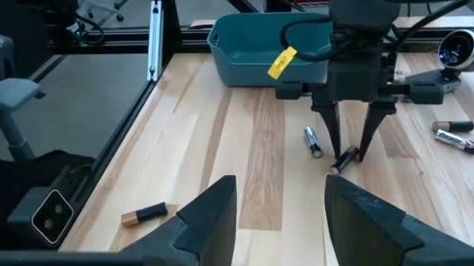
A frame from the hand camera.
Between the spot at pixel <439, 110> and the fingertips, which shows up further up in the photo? The spot at pixel <439, 110>.
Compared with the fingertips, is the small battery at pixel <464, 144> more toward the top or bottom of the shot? Top.
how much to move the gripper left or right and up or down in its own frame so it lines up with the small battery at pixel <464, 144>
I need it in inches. 10.4in to the right; 3.7in down.
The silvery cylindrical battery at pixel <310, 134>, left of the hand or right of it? Right.
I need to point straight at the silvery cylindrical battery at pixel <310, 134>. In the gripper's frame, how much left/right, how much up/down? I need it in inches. 2.8in to the right; 3.6in down.
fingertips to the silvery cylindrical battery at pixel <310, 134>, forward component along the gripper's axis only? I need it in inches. 11.9in.
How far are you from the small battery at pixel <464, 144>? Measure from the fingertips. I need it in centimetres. 39.0cm.
